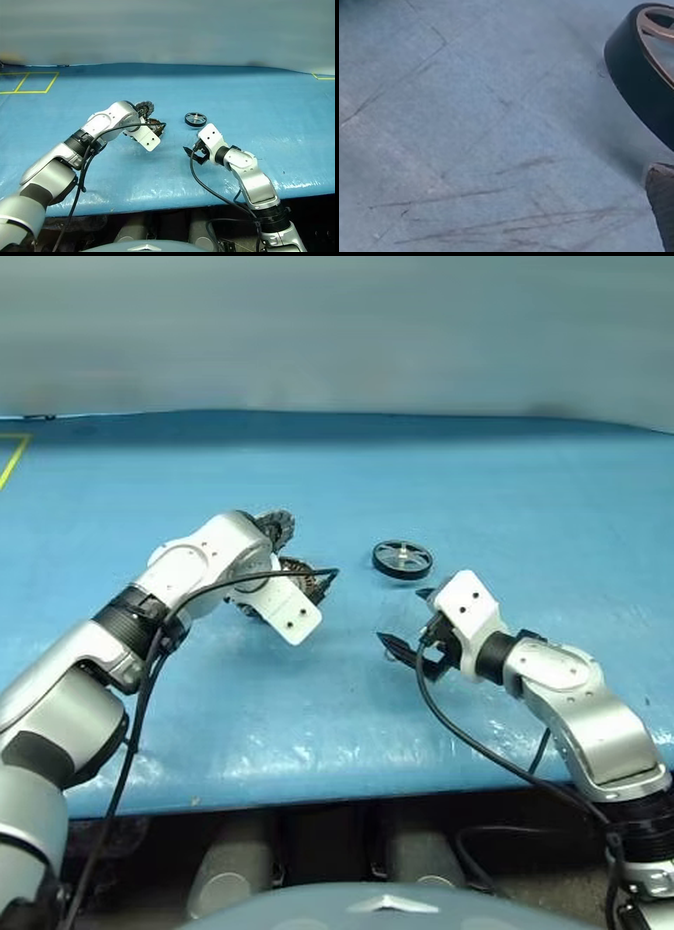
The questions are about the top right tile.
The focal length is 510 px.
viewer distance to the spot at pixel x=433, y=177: 168 mm
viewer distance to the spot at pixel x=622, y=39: 194 mm
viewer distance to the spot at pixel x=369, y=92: 178 mm
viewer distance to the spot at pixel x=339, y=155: 161 mm
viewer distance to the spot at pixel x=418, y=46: 198 mm
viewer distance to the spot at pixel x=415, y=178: 166 mm
